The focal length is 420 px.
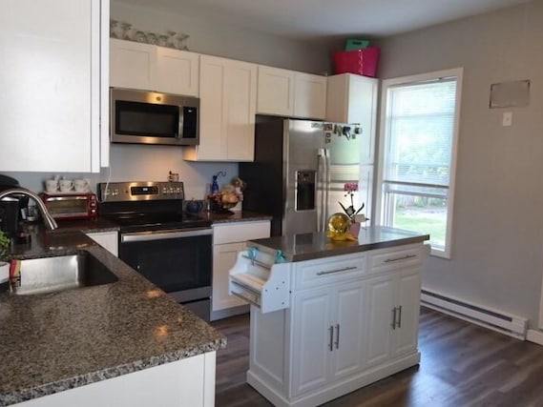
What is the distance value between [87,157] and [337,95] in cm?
371

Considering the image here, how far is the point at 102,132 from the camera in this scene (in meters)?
0.99

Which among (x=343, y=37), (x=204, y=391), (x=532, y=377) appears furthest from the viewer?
(x=343, y=37)

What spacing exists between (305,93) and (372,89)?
2.50 feet

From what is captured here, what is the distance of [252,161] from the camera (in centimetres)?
402

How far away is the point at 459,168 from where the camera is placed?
393cm

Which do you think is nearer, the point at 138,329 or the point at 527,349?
the point at 138,329

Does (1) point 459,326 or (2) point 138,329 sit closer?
(2) point 138,329

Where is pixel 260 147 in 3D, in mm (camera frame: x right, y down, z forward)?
(-109, -526, 3932)

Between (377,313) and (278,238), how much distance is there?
2.60 ft

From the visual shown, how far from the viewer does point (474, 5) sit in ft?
11.3

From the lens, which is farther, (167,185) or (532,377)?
(167,185)

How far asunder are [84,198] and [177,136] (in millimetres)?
896

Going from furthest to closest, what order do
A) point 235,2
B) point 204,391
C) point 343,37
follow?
point 343,37, point 235,2, point 204,391

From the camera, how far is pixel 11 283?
64.3 inches

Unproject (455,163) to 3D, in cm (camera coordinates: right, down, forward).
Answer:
(170, -37, 395)

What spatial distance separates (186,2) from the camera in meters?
3.47

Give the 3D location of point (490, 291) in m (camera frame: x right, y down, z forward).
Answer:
(1.92, 0.77, 3.75)

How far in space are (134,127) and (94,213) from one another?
766 mm

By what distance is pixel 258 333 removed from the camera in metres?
2.52

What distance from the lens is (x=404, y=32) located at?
4.29 metres

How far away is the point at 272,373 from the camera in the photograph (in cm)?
243

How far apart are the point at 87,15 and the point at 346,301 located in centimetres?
203
